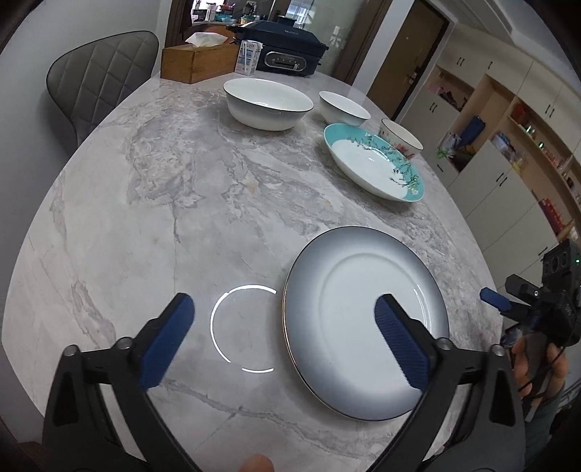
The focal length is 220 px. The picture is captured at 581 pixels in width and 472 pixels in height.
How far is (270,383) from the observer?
0.481 ft

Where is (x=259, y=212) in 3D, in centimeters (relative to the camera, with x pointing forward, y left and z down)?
(24.4, 2.7, -2.3)

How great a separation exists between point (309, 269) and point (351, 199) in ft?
0.487

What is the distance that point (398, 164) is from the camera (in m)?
0.395

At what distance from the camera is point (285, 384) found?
0.489 feet

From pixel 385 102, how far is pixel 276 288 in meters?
3.515

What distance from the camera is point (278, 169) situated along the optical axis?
0.975 feet

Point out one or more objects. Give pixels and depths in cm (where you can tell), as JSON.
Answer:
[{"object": "grey-rimmed white plate", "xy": [363, 320], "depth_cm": 19.8}, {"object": "large white bowl", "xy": [267, 103]}, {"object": "grey chair", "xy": [97, 84]}, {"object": "wooden tissue box", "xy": [198, 61], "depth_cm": 38.2}, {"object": "smaller white bowl", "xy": [343, 108]}, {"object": "small carton", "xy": [249, 56], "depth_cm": 48.7}]

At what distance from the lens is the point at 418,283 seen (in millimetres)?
235

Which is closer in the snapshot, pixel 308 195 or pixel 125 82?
pixel 308 195

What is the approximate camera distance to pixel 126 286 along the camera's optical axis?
0.156 meters

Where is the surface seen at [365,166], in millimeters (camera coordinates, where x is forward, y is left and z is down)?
(371, -145, -119)

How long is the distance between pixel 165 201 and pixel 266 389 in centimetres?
20.5

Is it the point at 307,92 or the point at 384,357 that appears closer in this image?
the point at 384,357

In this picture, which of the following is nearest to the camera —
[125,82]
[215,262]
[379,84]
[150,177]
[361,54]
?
[215,262]

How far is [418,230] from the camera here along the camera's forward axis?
0.313 metres

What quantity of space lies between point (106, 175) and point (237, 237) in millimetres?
194

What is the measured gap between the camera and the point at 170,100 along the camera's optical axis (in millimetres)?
353
